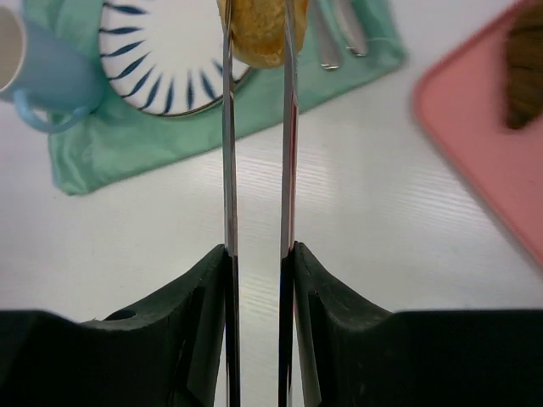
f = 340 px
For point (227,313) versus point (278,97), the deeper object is point (278,97).
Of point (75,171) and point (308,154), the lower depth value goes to point (308,154).
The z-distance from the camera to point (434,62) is 10.9 inches.
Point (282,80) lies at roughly 12.4 inches from the camera.
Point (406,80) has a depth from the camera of 11.2 inches.
